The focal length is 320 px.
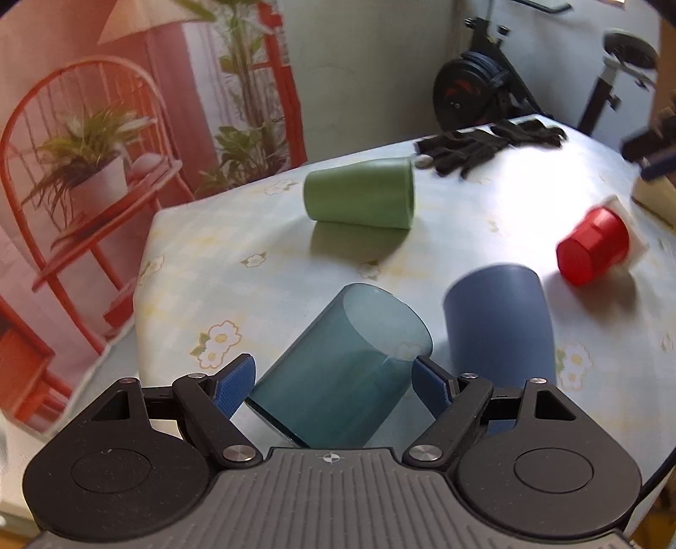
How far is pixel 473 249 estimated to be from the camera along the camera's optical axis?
280 mm

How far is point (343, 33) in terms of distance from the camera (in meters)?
1.036

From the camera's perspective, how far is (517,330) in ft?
0.476

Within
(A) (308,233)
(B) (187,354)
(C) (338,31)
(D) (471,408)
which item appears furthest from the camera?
(C) (338,31)

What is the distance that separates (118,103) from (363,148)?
3.944ft

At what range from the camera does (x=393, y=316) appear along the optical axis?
15.2 cm

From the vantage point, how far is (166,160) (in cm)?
63.5

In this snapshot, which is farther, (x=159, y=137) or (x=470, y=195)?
(x=159, y=137)

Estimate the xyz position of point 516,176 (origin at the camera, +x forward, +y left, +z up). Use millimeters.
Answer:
(369, -257, 152)

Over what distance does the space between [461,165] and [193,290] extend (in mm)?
371

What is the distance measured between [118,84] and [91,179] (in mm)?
210

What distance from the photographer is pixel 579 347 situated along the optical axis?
192 millimetres

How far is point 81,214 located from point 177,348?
49.7 centimetres

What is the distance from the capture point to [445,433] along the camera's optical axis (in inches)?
2.63

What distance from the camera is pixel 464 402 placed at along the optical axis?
81 mm

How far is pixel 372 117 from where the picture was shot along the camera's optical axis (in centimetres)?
137.3

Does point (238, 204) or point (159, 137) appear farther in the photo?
point (159, 137)

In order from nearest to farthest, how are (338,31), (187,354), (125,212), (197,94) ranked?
(187,354)
(125,212)
(197,94)
(338,31)

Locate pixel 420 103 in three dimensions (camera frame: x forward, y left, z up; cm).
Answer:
(141.2, -45.9, 95.3)

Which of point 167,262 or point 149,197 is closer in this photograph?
point 167,262

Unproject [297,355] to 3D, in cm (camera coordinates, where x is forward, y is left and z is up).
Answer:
(14.2, 1.6, -3.2)

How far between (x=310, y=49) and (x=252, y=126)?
0.565m

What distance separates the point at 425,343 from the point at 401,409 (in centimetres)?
5.9
